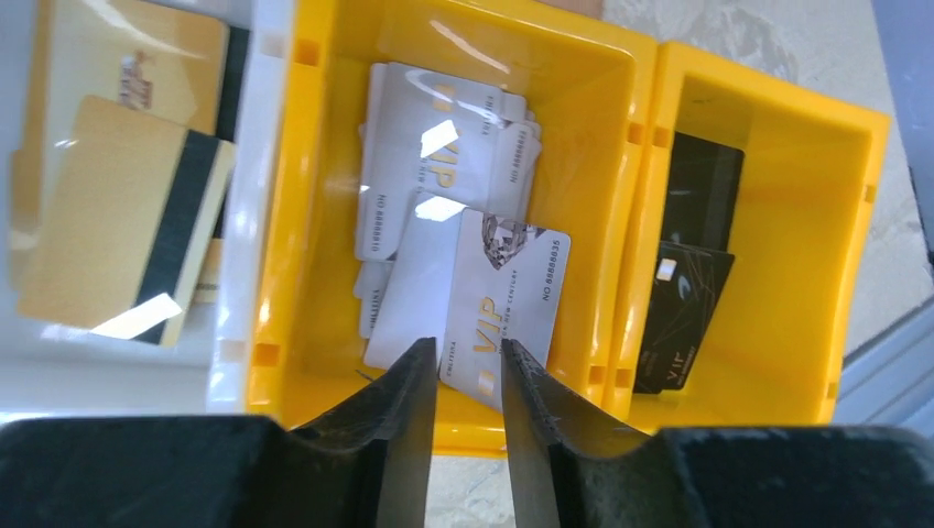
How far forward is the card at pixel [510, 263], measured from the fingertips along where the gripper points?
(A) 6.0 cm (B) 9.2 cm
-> A
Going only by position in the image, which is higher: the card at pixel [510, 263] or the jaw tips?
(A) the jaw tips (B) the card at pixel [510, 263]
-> B
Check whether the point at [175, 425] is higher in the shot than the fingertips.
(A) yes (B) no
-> B
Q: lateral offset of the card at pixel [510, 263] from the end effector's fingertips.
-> right by 1.7 cm
